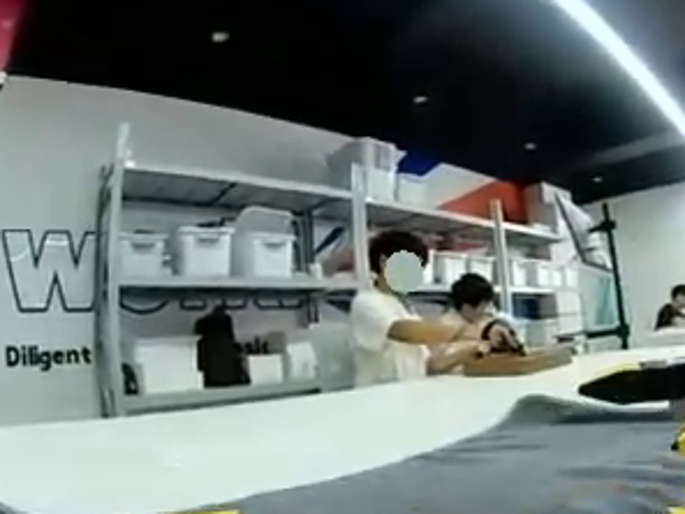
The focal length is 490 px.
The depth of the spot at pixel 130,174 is 233 cm.
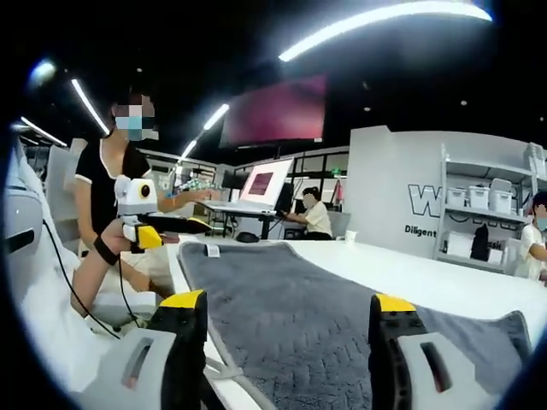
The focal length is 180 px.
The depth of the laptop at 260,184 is 85 cm.
